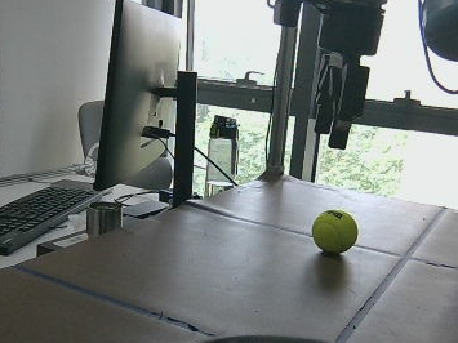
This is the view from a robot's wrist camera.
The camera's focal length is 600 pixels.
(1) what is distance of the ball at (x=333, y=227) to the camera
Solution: The depth is 87cm.
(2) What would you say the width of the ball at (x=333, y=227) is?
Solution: The ball at (x=333, y=227): about 6cm.
